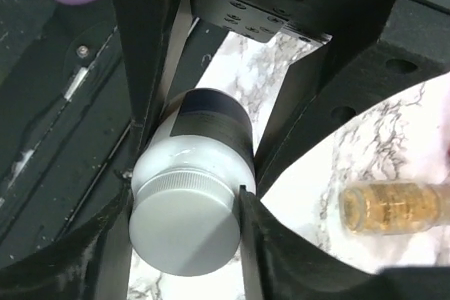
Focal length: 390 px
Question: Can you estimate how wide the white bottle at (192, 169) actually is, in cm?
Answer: 4.7 cm

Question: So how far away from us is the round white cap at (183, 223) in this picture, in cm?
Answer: 13.2 cm

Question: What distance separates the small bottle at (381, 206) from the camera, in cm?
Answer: 33.8 cm

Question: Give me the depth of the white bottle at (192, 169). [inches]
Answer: 5.4 in

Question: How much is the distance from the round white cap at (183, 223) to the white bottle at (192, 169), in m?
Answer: 0.019 m

